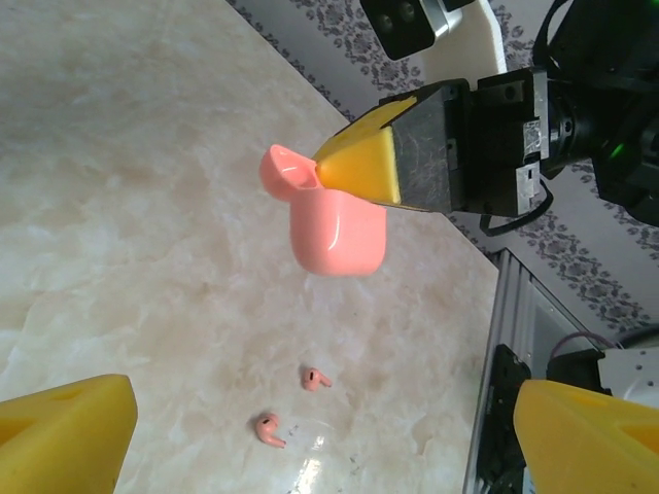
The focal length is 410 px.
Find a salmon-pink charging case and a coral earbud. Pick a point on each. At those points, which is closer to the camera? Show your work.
Salmon-pink charging case: pixel (337, 226), depth ≈ 15.0 cm
Coral earbud: pixel (269, 422), depth ≈ 35.0 cm
Depths: 15.0 < 35.0
Closer: salmon-pink charging case
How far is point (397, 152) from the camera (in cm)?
18.0
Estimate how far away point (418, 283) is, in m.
0.559
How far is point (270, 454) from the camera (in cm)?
34.7
